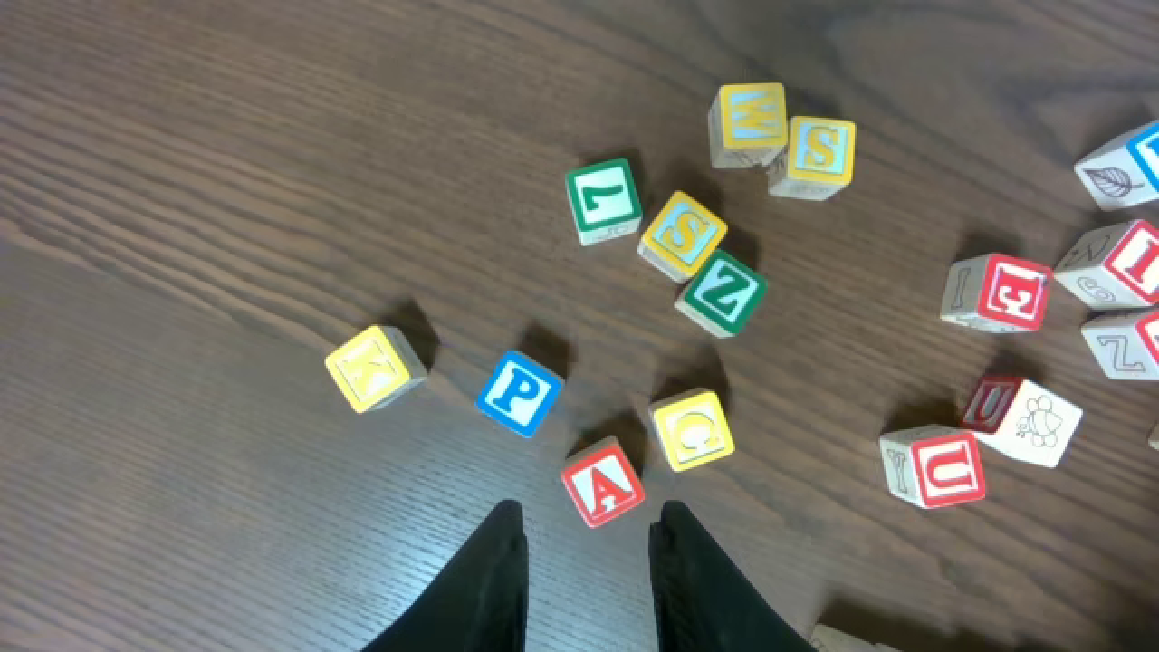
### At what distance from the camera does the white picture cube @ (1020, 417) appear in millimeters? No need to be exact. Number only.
263

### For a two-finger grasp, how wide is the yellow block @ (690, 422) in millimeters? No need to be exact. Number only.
31

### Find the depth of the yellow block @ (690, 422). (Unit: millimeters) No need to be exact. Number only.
266

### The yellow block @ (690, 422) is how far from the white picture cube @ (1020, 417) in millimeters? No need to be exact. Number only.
149

